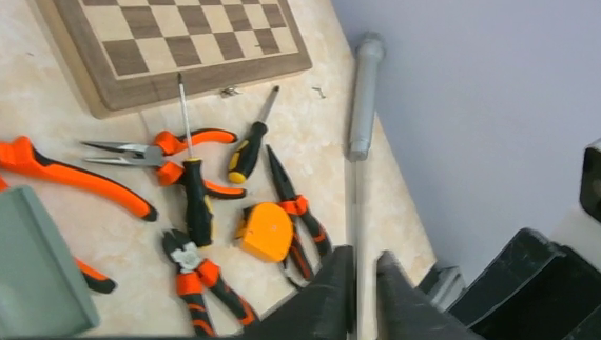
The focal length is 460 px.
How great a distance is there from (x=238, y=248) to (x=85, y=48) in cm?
22.4

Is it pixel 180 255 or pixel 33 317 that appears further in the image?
pixel 180 255

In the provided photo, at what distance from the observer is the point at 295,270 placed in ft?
1.708

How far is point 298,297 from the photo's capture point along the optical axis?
100 mm

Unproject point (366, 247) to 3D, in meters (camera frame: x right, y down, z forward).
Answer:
(0.093, 0.109, 0.627)

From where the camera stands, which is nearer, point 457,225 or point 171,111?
point 171,111

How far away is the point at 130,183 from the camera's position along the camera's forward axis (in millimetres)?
416

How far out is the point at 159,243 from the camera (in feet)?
1.374

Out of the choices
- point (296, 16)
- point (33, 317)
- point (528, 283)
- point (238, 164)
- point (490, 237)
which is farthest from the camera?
point (490, 237)

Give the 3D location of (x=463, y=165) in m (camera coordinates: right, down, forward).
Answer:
(0.268, -0.007, 0.724)

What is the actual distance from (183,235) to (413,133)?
466mm

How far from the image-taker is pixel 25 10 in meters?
0.398

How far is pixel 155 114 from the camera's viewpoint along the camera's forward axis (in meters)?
0.454

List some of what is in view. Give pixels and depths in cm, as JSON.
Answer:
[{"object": "orange tape measure", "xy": [267, 232], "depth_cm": 48.2}, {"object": "grey cylinder", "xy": [364, 97], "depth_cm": 70.6}, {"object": "wooden chessboard", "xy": [179, 23], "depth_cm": 47.2}]

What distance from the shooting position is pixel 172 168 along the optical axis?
0.426 metres

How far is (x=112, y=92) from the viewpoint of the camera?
1.317 feet

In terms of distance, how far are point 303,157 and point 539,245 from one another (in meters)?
0.411

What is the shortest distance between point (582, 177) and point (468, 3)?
534 millimetres
